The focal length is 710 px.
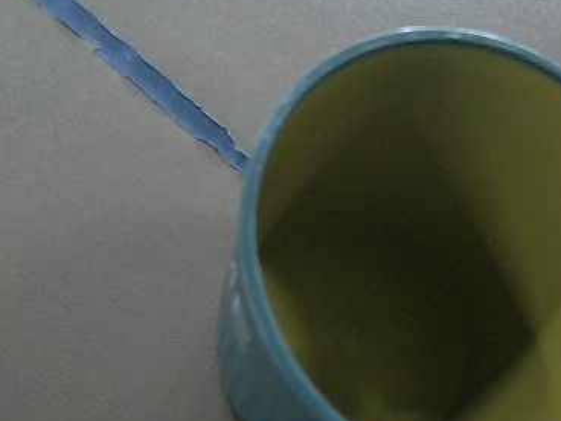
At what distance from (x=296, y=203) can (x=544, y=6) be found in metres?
0.148

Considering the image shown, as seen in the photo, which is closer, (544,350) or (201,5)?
(544,350)

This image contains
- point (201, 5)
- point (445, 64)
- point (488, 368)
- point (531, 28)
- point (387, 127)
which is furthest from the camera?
point (531, 28)

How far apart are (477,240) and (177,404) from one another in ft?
0.297

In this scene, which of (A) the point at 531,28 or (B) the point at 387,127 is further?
(A) the point at 531,28

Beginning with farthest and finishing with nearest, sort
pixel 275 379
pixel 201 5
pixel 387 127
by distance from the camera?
pixel 201 5
pixel 387 127
pixel 275 379

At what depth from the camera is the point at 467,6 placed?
263 millimetres

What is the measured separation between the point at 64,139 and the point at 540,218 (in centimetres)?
13.9

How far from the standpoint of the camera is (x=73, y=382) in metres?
0.192

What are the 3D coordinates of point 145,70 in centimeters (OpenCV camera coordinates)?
(-4.3, -4.5, 23.1)

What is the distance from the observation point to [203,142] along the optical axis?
0.224 m

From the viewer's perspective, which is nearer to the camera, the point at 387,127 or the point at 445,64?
the point at 445,64

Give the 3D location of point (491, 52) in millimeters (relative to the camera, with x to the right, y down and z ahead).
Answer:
(41, -31, 134)

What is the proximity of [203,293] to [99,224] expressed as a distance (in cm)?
3.6

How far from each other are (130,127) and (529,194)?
123 millimetres

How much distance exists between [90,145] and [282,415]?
0.115m

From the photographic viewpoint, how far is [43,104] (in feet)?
0.724

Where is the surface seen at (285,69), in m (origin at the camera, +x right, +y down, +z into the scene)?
(0.002, -0.048, 0.240)

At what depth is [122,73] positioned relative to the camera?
22.9 cm

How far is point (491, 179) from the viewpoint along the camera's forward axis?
0.164m

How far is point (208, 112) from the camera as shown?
0.750 ft

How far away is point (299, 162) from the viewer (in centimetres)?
16.7

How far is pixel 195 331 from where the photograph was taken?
0.662 ft
